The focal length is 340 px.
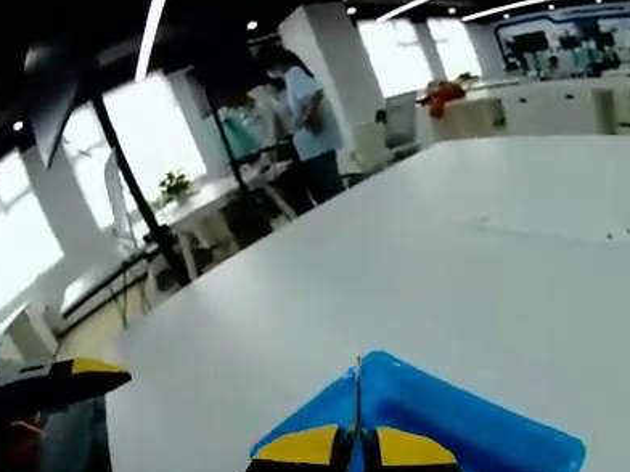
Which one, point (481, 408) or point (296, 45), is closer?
point (481, 408)

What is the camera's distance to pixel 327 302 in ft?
1.399

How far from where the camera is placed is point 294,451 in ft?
0.253

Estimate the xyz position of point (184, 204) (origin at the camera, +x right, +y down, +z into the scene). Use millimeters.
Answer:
(-1063, -263, 2602)

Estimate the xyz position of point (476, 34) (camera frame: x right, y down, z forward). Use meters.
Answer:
(2.881, -3.896, 5.040)

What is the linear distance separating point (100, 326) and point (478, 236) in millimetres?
3896

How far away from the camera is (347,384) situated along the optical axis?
0.221m

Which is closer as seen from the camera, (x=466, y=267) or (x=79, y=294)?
(x=466, y=267)

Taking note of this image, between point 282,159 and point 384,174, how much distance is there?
148.6 centimetres

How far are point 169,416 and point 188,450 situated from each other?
0.234ft

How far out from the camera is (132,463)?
0.869ft

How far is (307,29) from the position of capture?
3.514 meters

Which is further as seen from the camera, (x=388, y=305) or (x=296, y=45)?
(x=296, y=45)

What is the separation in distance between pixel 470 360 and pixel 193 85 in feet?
6.644

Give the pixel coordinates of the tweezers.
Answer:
(359, 408)

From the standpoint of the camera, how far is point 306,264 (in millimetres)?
563

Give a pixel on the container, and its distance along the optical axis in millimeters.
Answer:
(492,439), 152 millimeters

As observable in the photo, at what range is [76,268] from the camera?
11.476 feet

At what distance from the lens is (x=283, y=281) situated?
0.536 meters
